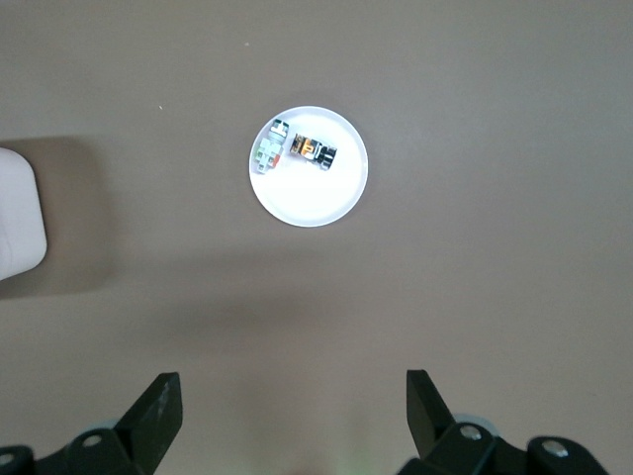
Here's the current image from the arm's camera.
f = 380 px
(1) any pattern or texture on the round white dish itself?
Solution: No, its surface looks plain white with no pattern.
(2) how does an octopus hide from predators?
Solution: It changes its skin colour and texture to blend in with its surroundings.
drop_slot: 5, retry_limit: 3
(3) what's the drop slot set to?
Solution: Slot 5
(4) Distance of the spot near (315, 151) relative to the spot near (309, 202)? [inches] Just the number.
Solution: 3.3
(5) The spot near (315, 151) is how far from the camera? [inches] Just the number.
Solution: 22.5
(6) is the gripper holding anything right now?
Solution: No, the black fingers are open with nothing between them.
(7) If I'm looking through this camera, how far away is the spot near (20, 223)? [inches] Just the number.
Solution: 22.3
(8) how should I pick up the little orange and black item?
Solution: Grip it gently across its narrow sides and lift straight up so you don't bump the item next to it.
